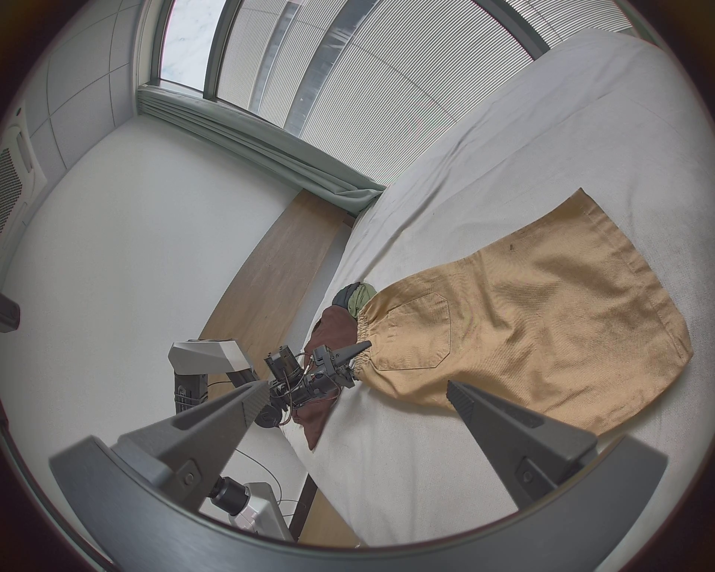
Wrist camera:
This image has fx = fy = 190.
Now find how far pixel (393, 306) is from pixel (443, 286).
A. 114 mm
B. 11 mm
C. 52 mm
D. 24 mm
A
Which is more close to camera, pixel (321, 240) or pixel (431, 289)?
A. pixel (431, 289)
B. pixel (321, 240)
A
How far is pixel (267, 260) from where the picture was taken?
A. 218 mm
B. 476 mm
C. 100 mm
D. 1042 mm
D
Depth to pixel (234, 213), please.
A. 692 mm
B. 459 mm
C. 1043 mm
C
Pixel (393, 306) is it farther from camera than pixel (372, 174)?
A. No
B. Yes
A
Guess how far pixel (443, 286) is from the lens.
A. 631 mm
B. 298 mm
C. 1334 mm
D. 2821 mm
B
